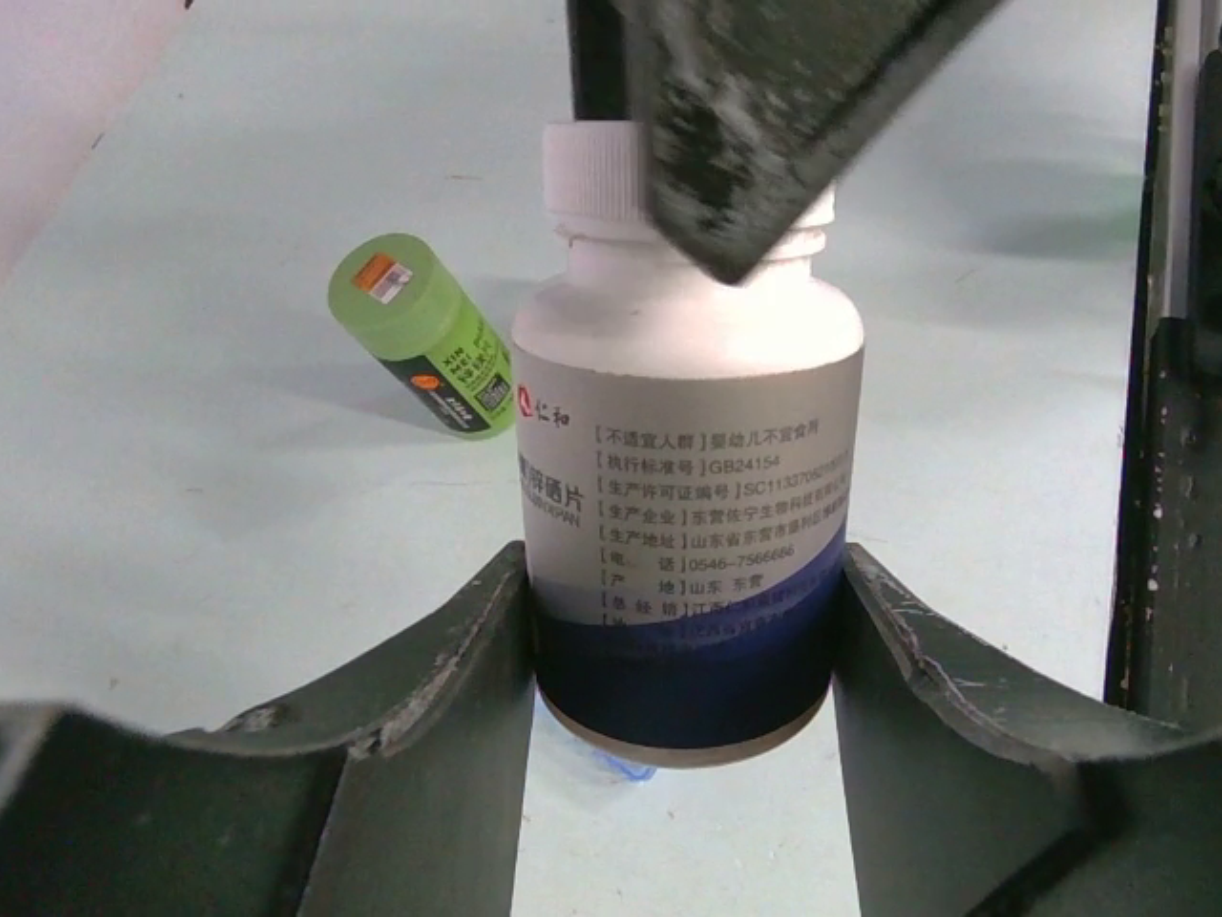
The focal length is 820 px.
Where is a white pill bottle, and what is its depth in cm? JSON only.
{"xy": [684, 373], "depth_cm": 9.6}
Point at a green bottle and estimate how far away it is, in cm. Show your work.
Location: (398, 300)
Opposite edges: (393, 376), (468, 300)
Apparent span = √((468 - 393)² + (376 - 300)²) = 107 px
True span ≈ 4.8 cm
Depth = focal length · true span / apparent span = 820 · 4.8 / 107 = 36.8 cm
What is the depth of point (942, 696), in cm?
8.4
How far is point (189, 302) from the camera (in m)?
0.516
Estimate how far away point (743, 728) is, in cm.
11.8
